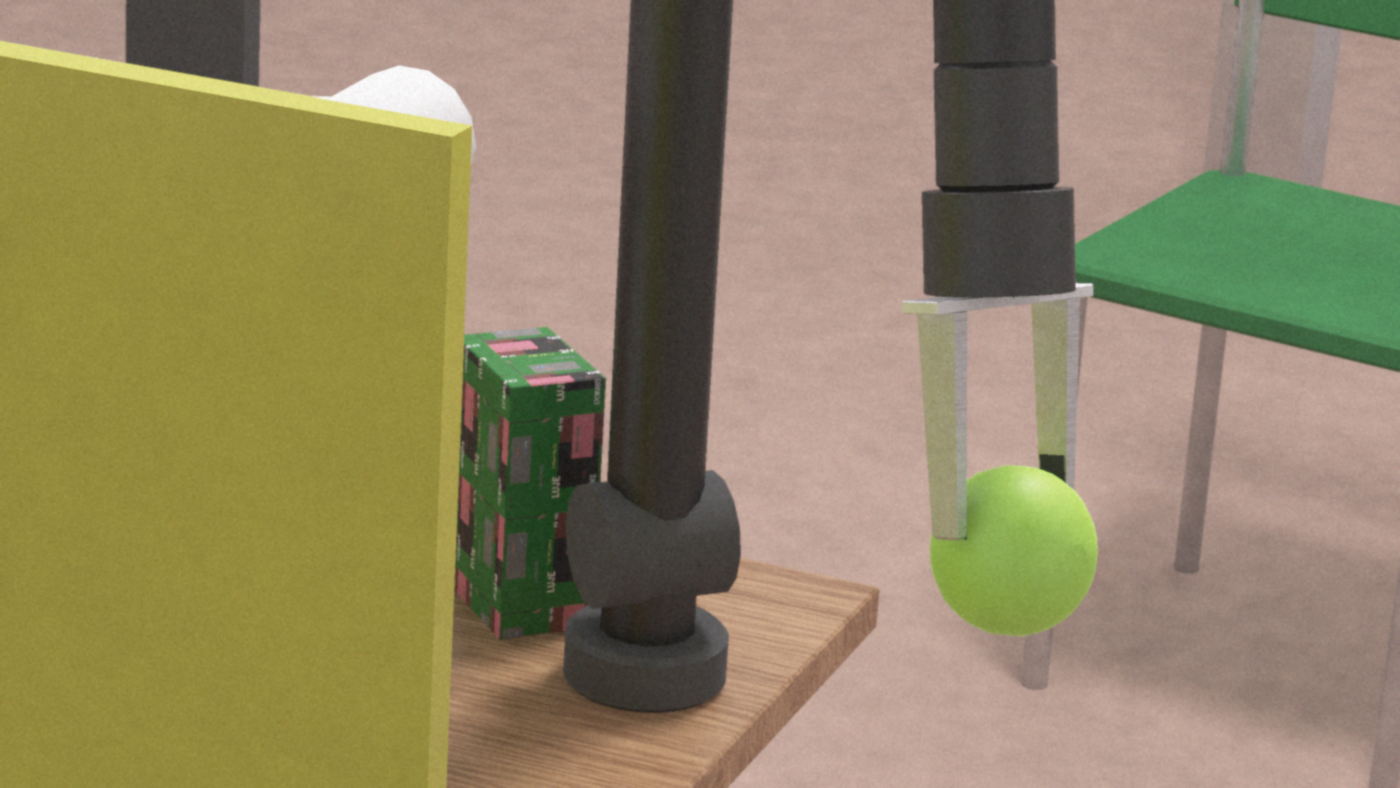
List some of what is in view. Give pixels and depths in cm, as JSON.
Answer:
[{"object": "box", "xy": [523, 476], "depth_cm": 216.9}]

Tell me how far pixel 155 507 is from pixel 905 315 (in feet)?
10.395

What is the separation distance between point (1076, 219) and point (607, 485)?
125.27 inches

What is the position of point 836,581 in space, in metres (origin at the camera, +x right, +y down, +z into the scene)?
(0.087, 0.119, 2.316)

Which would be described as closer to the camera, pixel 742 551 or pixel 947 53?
pixel 947 53

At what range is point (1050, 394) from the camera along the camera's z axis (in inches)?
69.09

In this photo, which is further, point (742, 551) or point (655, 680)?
point (742, 551)

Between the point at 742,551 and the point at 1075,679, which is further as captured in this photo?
the point at 742,551

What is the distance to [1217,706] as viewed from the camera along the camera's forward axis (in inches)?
146.39

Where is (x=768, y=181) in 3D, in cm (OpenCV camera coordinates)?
(9.9, -30.9, 530.1)

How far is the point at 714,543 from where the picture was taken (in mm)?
2106

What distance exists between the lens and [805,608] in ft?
7.459

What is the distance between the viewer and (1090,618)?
3.906 m

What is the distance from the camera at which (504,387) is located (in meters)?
2.152

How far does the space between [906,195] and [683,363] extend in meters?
3.238

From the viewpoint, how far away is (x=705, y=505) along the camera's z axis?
2.108 m

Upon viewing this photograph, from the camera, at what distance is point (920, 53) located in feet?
19.721

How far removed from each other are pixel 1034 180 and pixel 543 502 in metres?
0.574
